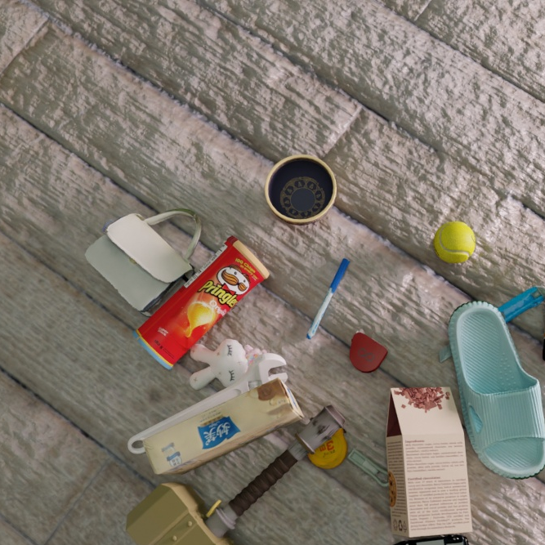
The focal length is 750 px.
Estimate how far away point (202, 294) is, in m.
1.114
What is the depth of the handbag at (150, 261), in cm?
118.7
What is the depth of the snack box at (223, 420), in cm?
108.0
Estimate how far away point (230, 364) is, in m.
1.141
